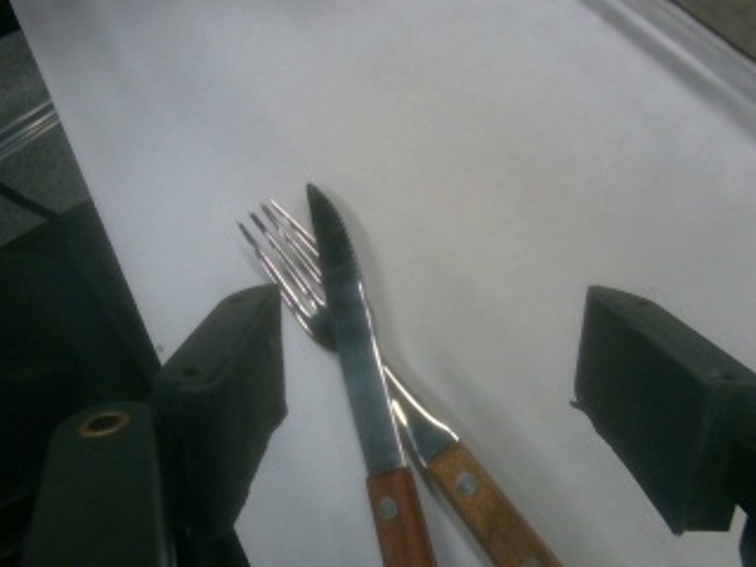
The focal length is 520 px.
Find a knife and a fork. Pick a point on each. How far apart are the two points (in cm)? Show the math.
Knife: pixel (400, 525), depth: about 14.4 cm
Fork: pixel (509, 537), depth: about 13.8 cm
Gap in the image plane: about 2.9 cm
Depth gap = 14.4 - 13.8 = 0.6 cm
Total distance = sqrt(gap in the image plane^2 + depth gap^2) = sqrt(2.9^2 + 0.6^2) = 3.0 cm
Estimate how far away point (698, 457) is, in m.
0.069
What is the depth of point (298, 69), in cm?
23.1
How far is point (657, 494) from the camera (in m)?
0.078
